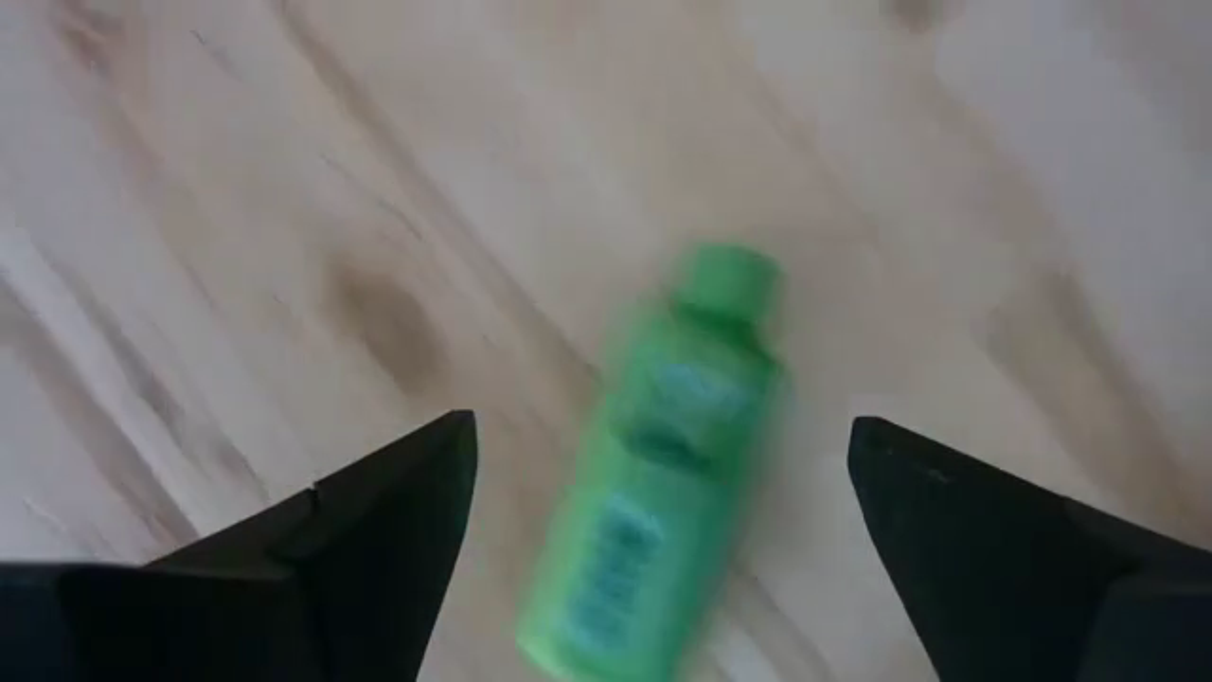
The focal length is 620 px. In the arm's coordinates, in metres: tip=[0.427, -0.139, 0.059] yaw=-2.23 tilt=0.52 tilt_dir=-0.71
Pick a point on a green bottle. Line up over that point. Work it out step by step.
Green bottle: pixel (633, 559)
Spot straight below the gripper: (656, 453)
Offset right in the picture ≈ -0.005 m
Offset up in the picture ≈ -0.021 m
Picture right, in the arm's axes = (cos(yaw), sin(yaw)) = (cos(-2.23), sin(-2.23)) = (-0.612, -0.790)
Picture up, in the arm's axes = (-sin(yaw), cos(yaw)) = (0.790, -0.612)
Move = offset right × picture right + offset up × picture up = -0.005 × (-0.612, -0.790) + (-0.021) × (0.790, -0.612) = (-0.014, 0.017) m
Target = tip + move = (0.427, -0.139) + (-0.014, 0.017) = (0.413, -0.122) m
Distance to move = √((-0.014)² + 0.017²) = 0.022 m
Lined up already (within 0.02 m)? 0.022 ≥ 0.02, so no
